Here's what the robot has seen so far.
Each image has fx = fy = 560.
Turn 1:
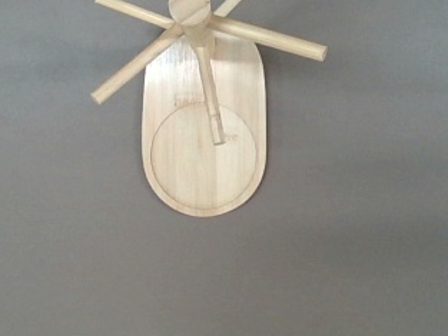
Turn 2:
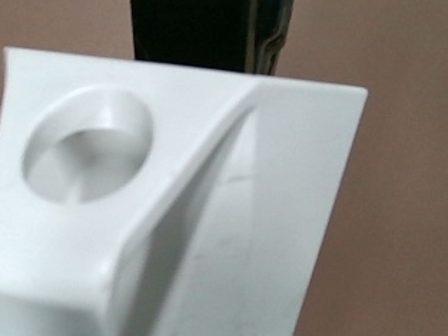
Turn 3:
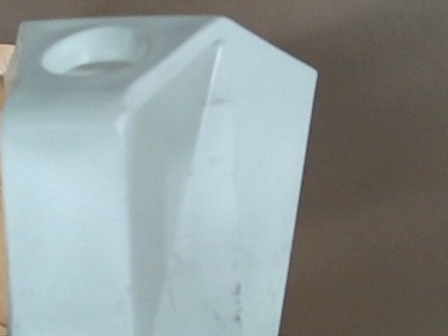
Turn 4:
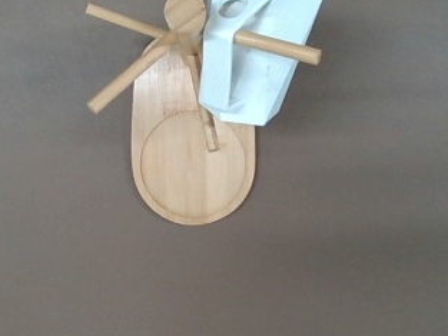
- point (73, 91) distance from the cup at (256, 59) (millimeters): 311
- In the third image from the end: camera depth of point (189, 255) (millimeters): 107
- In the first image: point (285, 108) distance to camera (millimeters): 624
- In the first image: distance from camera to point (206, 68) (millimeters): 503
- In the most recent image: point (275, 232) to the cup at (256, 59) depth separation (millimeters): 269
